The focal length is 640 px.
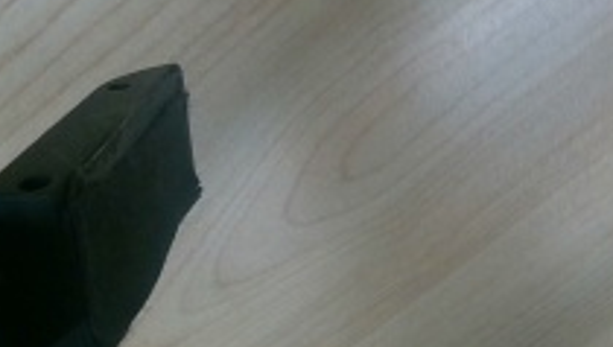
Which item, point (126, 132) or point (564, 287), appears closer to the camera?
point (126, 132)

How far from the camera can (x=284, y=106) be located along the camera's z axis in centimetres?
17.3

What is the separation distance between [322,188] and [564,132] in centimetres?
7.1

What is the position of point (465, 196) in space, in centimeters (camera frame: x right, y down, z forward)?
(4.7, 0.7, 18.2)

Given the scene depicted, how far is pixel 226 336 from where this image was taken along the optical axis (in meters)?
0.21

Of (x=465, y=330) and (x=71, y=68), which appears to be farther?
(x=465, y=330)

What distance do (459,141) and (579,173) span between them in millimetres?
38

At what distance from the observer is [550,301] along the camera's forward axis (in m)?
0.20

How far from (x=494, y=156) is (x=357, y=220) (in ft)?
0.14

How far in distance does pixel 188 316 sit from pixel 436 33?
0.375 ft

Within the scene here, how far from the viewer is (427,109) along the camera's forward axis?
0.561ft

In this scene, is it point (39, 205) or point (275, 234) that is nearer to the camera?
point (39, 205)

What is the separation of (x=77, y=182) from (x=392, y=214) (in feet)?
0.40

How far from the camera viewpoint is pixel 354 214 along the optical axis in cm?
18.6

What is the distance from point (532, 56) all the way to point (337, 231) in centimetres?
7.5

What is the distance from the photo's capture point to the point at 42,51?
169 mm

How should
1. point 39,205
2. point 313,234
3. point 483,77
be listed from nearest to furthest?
1. point 39,205
2. point 483,77
3. point 313,234

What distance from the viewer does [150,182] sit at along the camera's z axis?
0.312ft

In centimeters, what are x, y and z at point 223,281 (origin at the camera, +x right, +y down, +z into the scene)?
(-2.4, 3.2, 19.8)

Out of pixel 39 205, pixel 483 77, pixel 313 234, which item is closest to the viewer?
pixel 39 205

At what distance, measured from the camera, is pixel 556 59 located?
16.3cm

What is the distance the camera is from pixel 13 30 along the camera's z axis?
16.7 centimetres

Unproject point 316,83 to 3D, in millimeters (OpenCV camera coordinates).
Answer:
(3, -24, 169)
